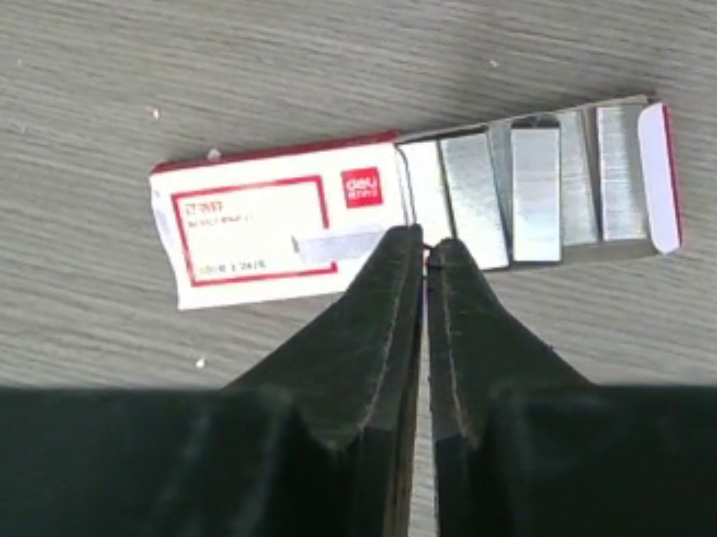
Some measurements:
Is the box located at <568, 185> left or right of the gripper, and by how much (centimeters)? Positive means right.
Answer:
3.6
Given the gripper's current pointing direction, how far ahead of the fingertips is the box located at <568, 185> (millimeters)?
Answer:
52
